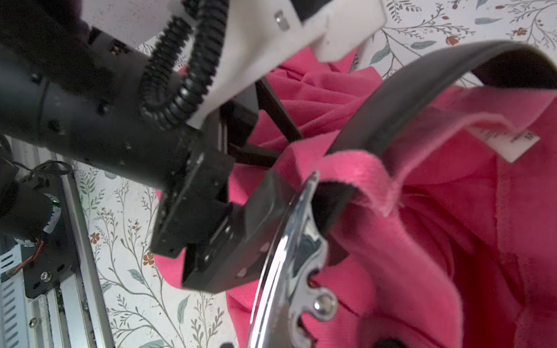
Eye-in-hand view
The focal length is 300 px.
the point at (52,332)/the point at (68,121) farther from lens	The point at (52,332)
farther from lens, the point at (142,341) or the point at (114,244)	The point at (114,244)
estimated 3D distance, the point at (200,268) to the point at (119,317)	10 inches
